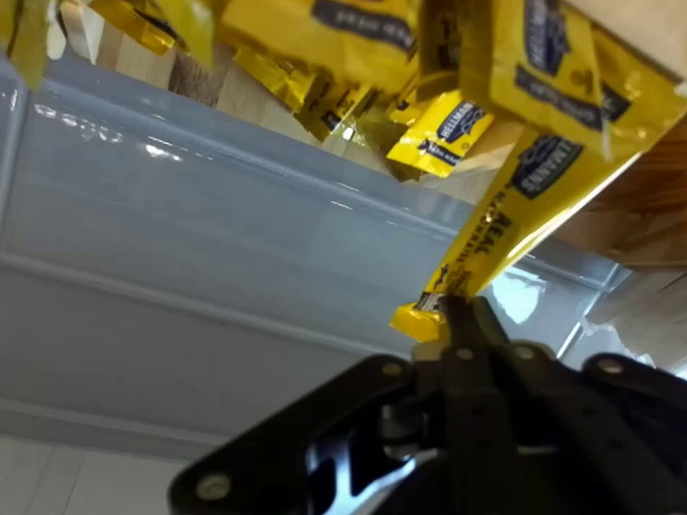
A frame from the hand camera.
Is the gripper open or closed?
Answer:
Closed on a packet.
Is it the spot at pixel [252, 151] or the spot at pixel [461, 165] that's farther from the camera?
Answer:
The spot at pixel [252, 151]
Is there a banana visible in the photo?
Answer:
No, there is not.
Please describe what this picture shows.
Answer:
A black gripper holds a yellow Hellmann's mayonnaise packet beside a grey plastic bin, with more yellow packets lying on a wooden surface.
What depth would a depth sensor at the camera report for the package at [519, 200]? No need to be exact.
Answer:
Roughly 133 millimeters
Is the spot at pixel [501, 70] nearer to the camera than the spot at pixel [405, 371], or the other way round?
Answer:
The spot at pixel [501, 70]
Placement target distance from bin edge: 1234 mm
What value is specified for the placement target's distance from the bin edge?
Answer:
The specified value is 1234 mm.
